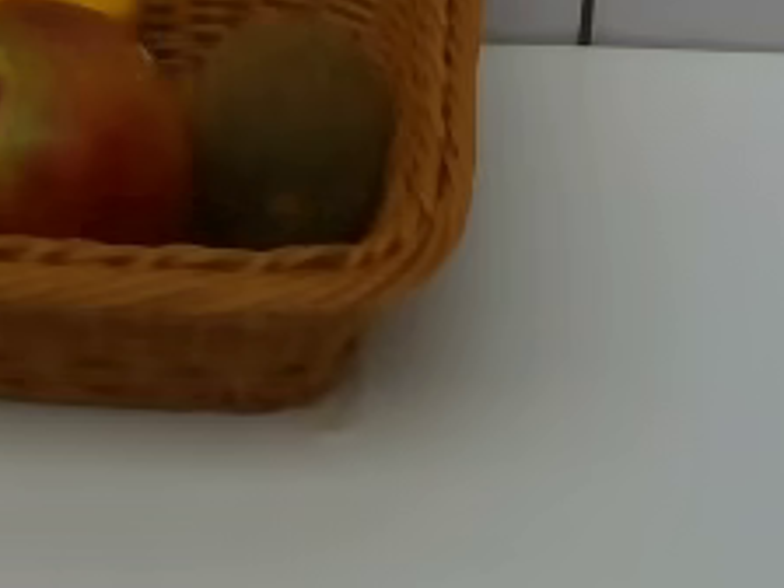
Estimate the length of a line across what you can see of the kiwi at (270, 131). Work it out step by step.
Physical size ≈ 5.2 cm
Opposite edges: (194, 131), (390, 131)
Size in the image = 390 - 194 = 196 px
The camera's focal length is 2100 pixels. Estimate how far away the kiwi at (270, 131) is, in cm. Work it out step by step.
Depth = focal length * physical size / size in the image = 2100 * 5.2 / 196 = 55.7 cm
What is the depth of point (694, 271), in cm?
60.5
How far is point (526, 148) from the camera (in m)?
0.64
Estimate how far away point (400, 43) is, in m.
0.61
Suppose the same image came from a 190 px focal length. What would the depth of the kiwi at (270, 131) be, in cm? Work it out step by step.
Depth = focal length * physical size / size in the image = 190 * 5.2 / 196 = 5.0 cm
